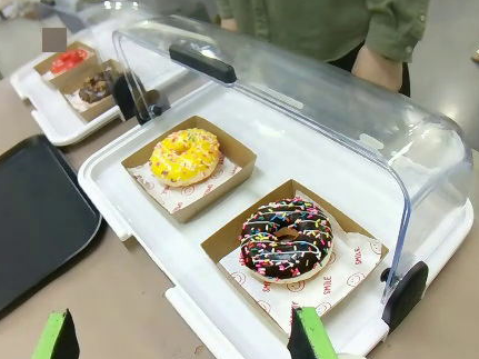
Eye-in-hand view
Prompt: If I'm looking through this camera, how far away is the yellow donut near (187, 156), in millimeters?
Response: 505

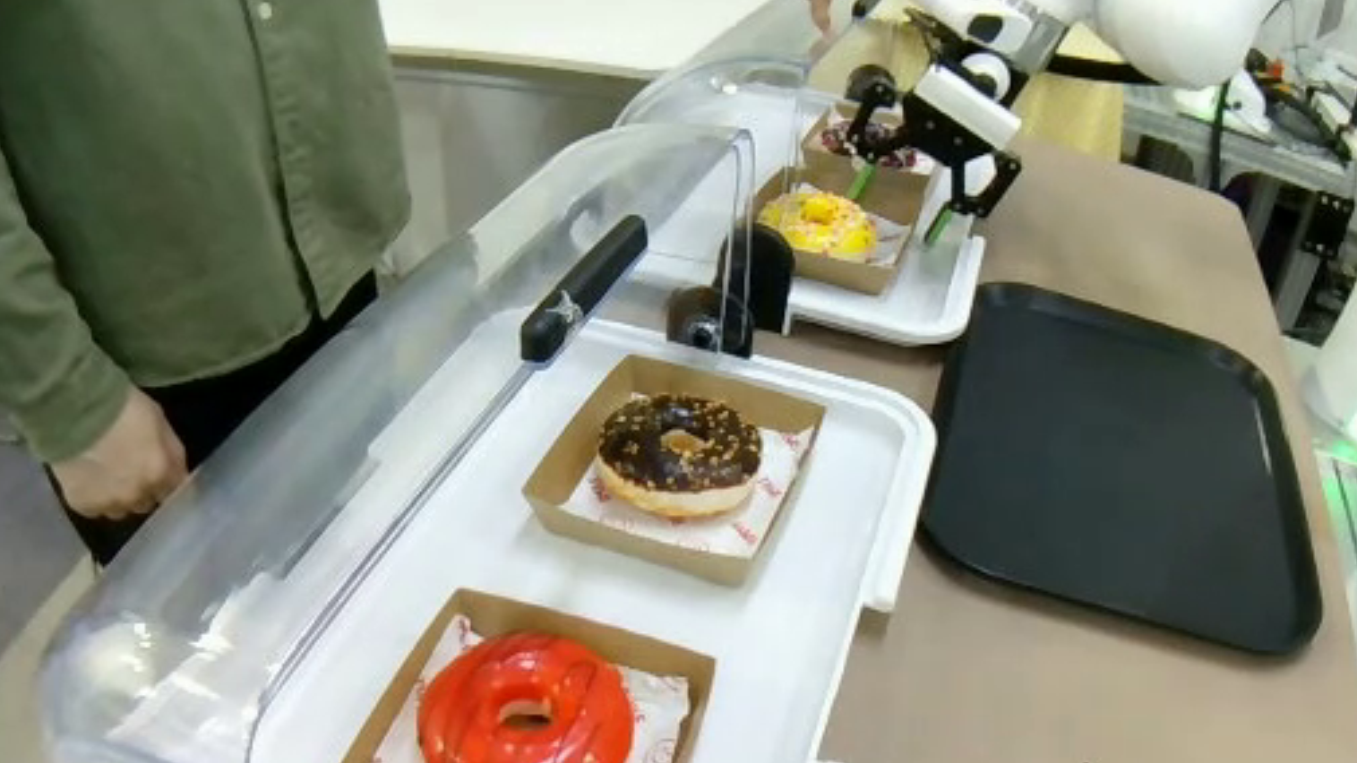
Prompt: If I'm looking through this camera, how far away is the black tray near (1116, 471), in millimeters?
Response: 663

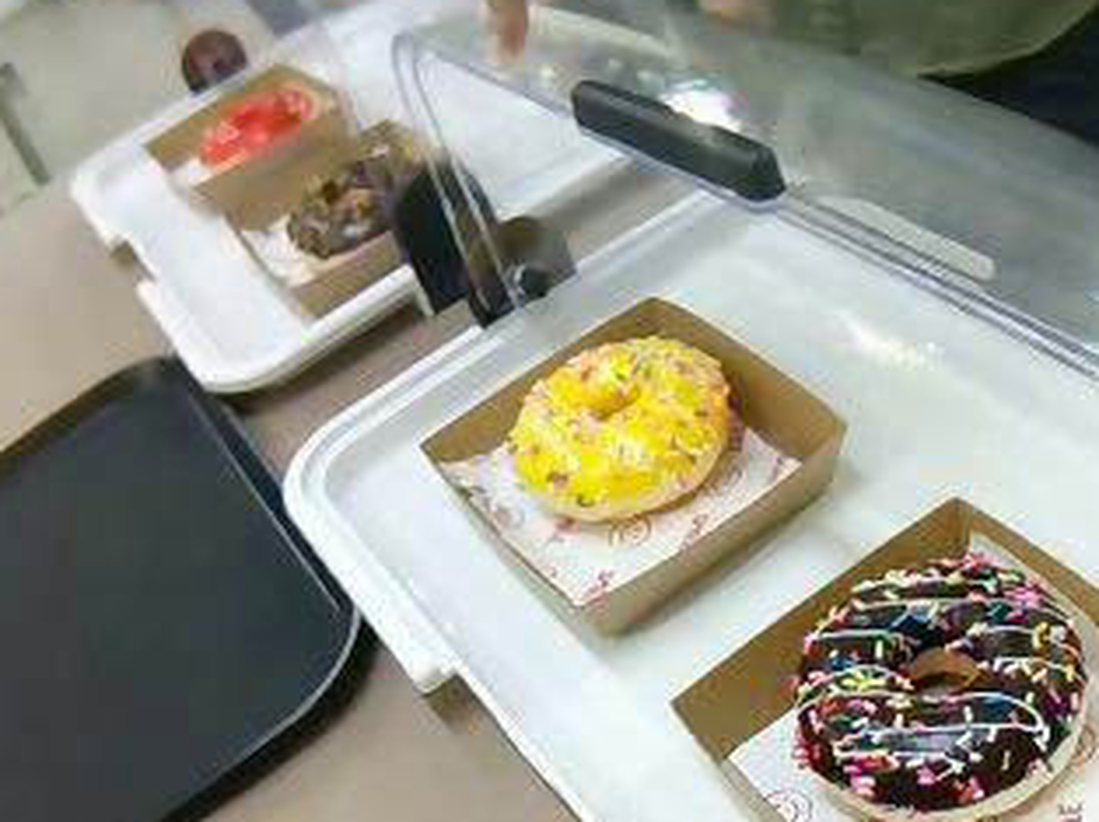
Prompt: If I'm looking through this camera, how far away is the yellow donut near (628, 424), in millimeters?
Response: 499

